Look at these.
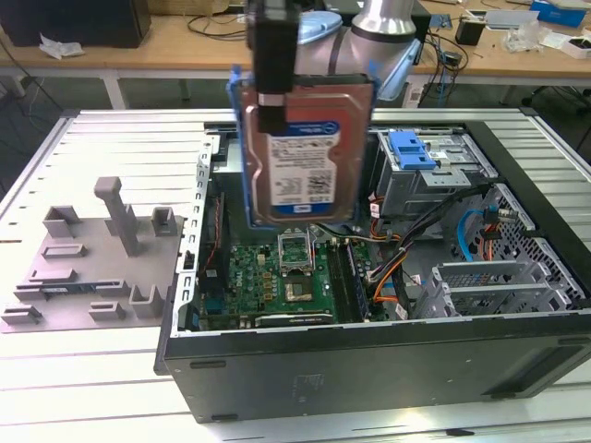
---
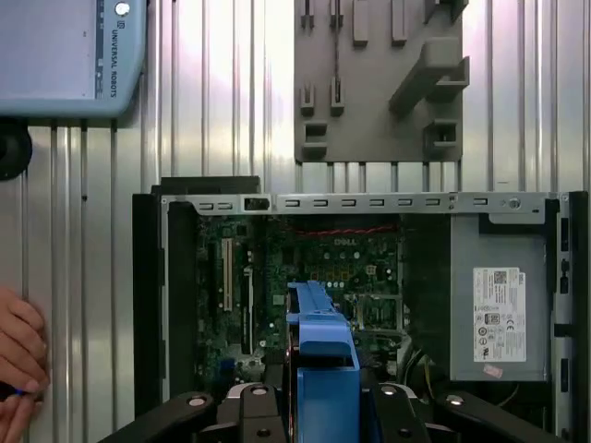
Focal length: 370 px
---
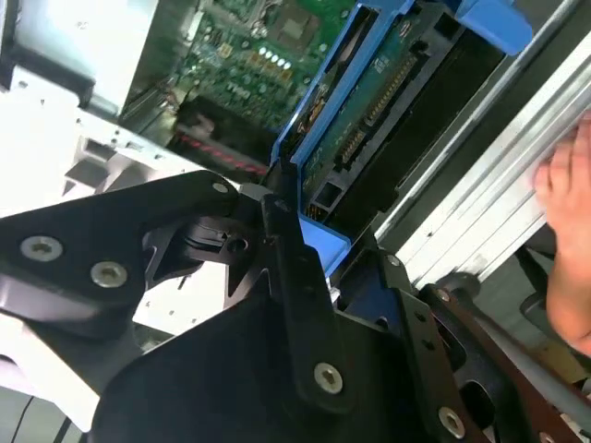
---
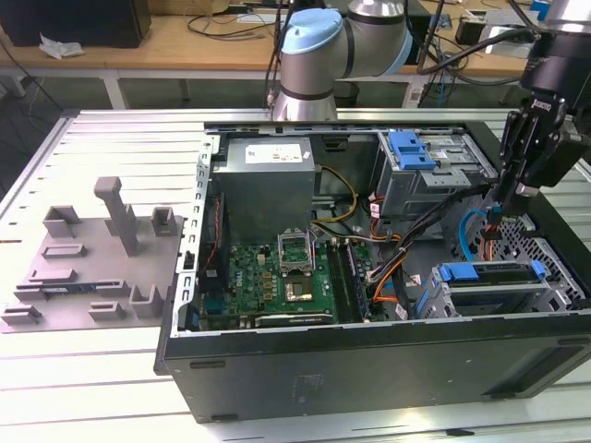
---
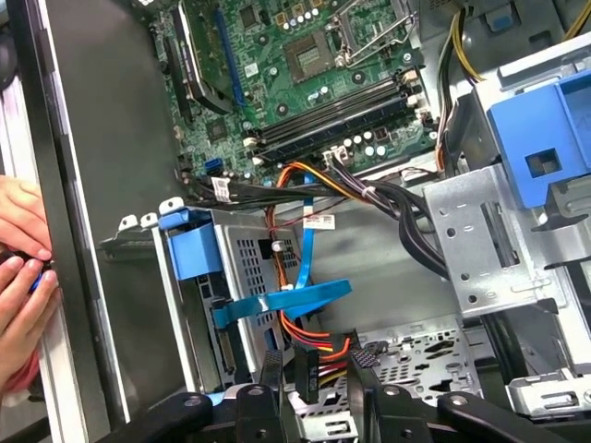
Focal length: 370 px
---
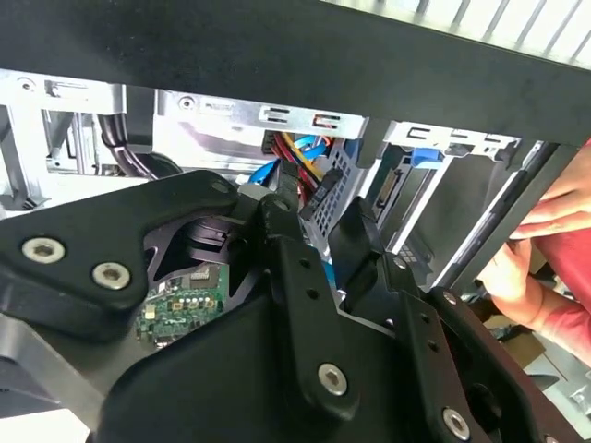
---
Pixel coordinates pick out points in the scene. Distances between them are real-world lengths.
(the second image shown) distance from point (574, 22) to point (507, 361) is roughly seventeen inches
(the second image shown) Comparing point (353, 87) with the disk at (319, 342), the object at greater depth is point (353, 87).
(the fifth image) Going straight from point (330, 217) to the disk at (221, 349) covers five inches.
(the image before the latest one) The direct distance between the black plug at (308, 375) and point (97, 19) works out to thirteen inches.
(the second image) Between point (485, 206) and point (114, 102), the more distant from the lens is point (114, 102).
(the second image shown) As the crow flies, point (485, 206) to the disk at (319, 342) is nine inches.
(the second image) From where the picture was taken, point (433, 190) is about eighteen inches away.
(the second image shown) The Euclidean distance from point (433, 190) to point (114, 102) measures sixteen inches.
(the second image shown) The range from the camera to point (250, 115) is eighteen inches.
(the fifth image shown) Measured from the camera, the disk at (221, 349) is eight inches away.
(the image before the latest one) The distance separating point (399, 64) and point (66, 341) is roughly twenty inches.
